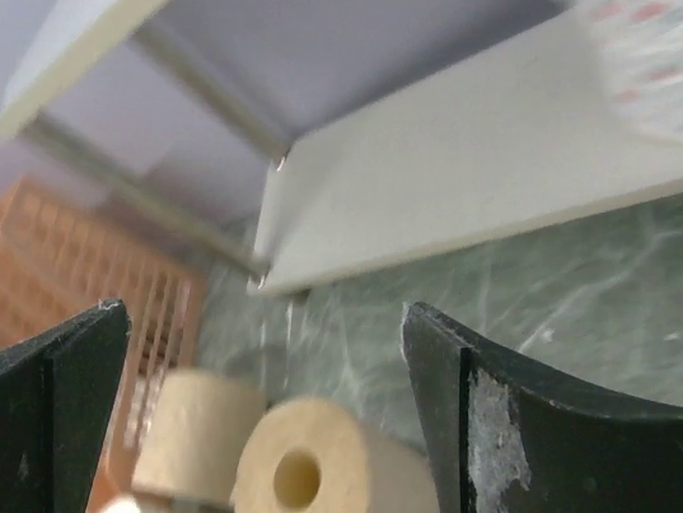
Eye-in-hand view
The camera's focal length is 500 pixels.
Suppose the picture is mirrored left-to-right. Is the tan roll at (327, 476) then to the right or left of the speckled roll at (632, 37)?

right

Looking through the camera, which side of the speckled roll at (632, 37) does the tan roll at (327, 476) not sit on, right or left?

right

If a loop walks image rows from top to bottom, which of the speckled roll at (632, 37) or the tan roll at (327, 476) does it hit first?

the speckled roll

